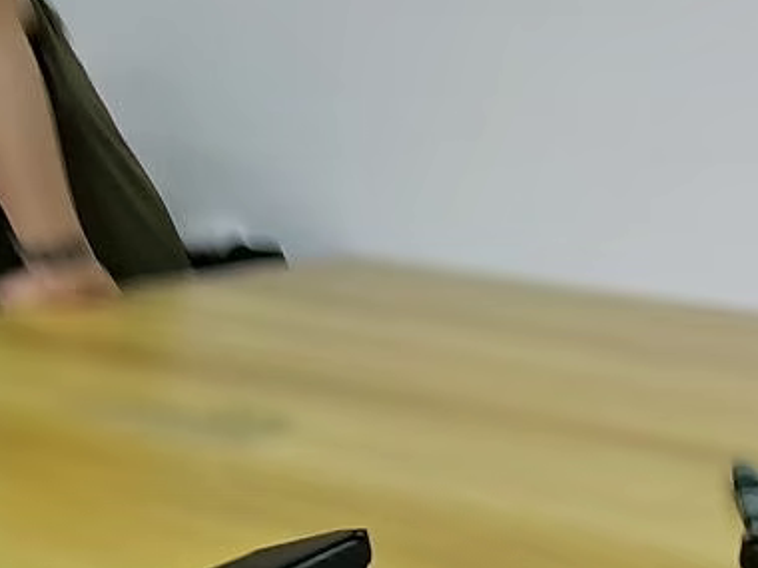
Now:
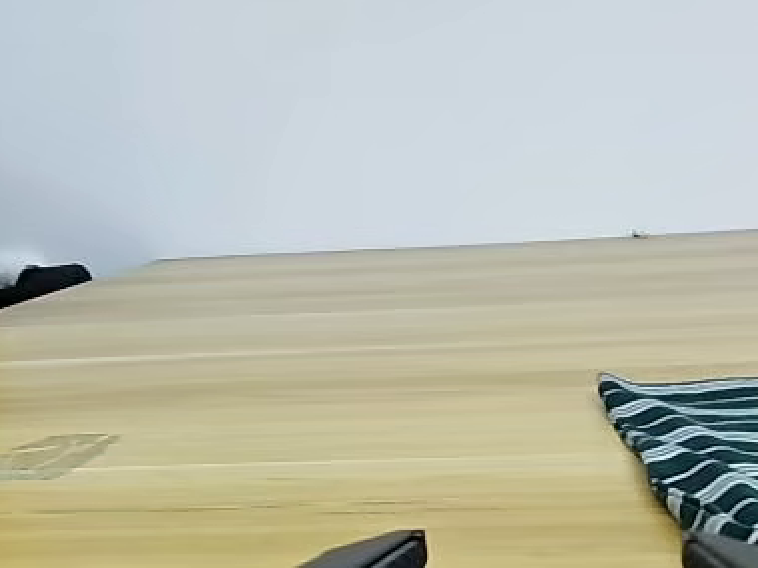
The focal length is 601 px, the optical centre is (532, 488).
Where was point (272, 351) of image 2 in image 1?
[430, 364]
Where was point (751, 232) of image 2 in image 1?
out of view
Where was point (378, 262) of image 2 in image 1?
[535, 294]
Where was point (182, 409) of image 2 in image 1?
[349, 403]
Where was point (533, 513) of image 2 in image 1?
out of view
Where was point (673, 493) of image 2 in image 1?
out of view
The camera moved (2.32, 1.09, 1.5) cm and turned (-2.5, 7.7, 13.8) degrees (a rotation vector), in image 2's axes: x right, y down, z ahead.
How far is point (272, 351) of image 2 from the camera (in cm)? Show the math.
Match in image 1: (430, 364)
Lens distortion: small
With the camera's turn undone = (430, 364) rotated by (2.5, -7.7, -13.8) degrees = (312, 371)
Parallax in x = 312 − 272 = 40 px
Pixels from centre = 312 − 532 = -220 px
Depth = (focal length × move right − pixels from centre × move ahead) ÷ parallax = (601 × 2.32 − (-220) × 1.5) ÷ 40 = (1394.32 − (-330)) ÷ 40 = 1724.32 ÷ 40 = 43.1 cm
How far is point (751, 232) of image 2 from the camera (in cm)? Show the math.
Match in image 1: out of view, so can't triangulate
Depth by eye ≈ 69.0 cm
